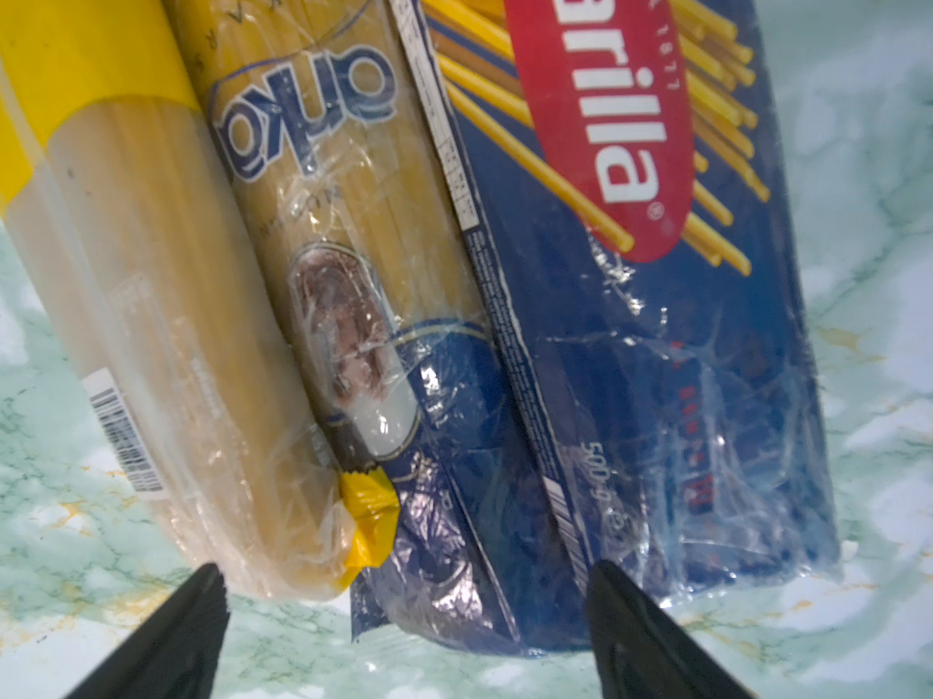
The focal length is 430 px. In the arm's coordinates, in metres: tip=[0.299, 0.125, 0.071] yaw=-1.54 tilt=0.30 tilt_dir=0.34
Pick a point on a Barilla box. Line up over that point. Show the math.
Barilla box: at (590, 75)
Spot straight below the gripper: (407, 524)
Error right in the image ≈ 0.037 m
Error up in the image ≈ 0.100 m
Image right, in the arm's axes = (cos(yaw), sin(yaw)) = (cos(-1.54), sin(-1.54)) = (0.031, -1.000)
Image up, in the arm's axes = (-sin(yaw), cos(yaw)) = (1.000, 0.031)
Move = error right · image right + error up · image up = 0.037 · (0.031, -1.000) + 0.100 · (1.000, 0.031) = (0.101, -0.034) m
Target = tip + move = (0.299, 0.125) + (0.101, -0.034) = (0.400, 0.091) m
Length of the move = √(0.101² + (-0.034)²) = 0.107 m
Lined up already (within 0.02 m)? 0.107 ≥ 0.02, so no
